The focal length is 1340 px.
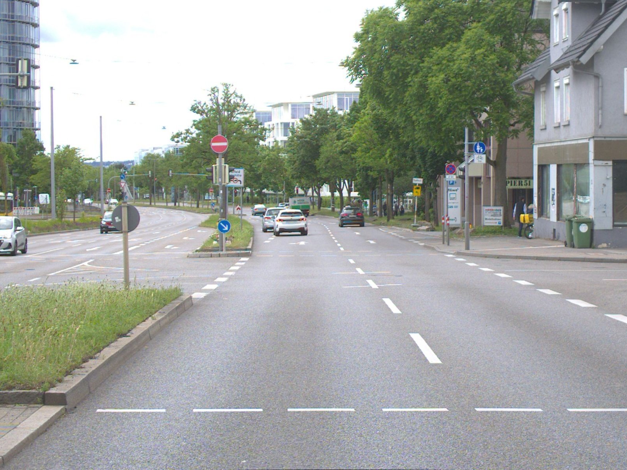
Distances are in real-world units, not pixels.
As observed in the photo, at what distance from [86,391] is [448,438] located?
2.93m

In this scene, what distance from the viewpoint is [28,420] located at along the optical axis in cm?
939

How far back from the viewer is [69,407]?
32.1ft

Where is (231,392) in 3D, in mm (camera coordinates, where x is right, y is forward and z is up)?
(-677, 11138, -1298)

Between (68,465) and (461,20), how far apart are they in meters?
54.0

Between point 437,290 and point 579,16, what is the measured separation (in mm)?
26003

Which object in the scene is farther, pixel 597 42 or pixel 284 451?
pixel 597 42

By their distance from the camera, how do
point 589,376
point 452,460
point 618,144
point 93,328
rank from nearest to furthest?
point 452,460 < point 589,376 < point 93,328 < point 618,144

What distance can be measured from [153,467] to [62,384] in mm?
2430

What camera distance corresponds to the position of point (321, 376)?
1205 cm

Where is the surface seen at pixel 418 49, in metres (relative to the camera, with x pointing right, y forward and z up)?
(4.76, 60.63, 8.31)

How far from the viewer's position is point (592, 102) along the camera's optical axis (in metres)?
45.7

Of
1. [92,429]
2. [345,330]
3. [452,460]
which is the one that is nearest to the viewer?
[452,460]

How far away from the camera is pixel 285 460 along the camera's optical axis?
322 inches

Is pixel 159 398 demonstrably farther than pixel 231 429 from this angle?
Yes

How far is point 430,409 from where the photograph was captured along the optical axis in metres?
10.3

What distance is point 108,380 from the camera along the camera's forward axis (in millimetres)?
11348

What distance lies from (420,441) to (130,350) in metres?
4.54

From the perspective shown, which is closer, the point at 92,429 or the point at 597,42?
the point at 92,429

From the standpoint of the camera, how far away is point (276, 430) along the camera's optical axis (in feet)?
30.3

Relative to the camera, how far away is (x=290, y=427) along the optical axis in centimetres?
935

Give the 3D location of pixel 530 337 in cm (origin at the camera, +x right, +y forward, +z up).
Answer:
(260, 1603, -122)

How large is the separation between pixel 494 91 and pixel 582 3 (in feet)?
45.2
